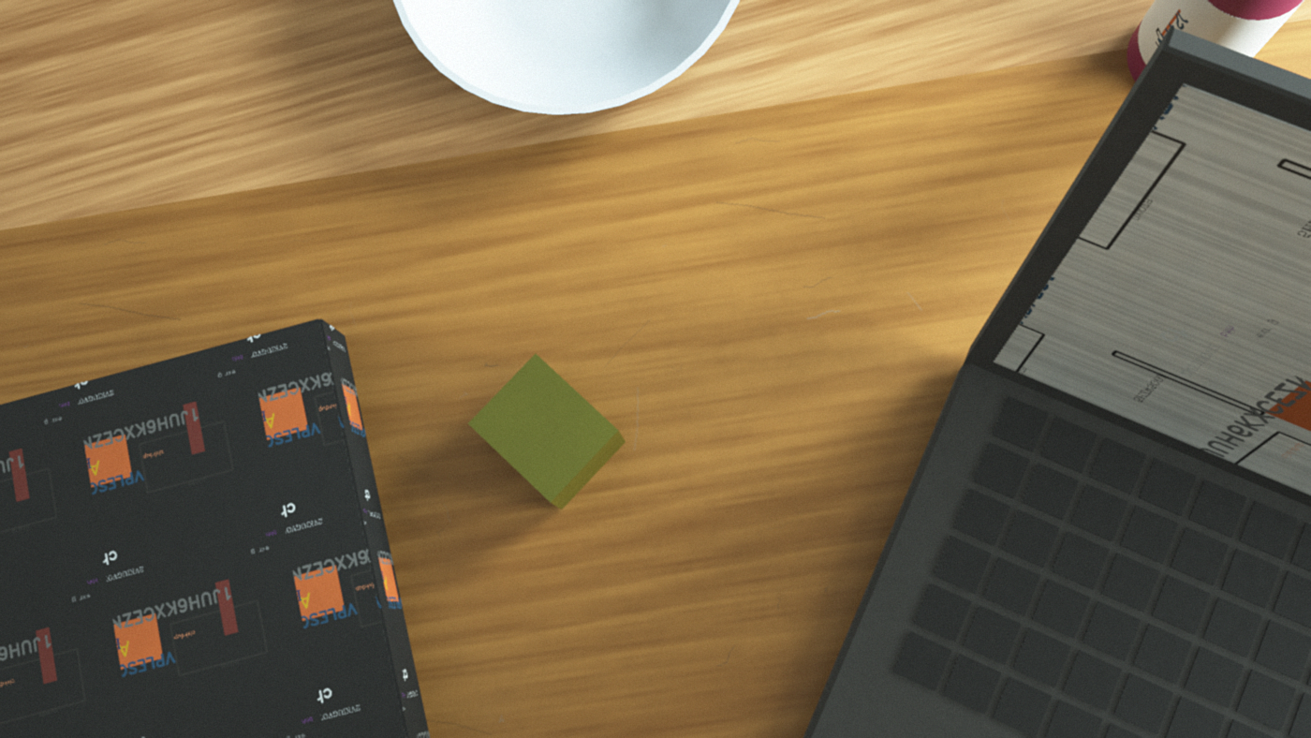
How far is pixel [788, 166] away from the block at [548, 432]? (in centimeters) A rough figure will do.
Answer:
roughly 15 centimeters
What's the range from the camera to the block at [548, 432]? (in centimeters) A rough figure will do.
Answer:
roughly 46 centimeters
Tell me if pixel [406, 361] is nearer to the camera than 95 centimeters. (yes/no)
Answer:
yes
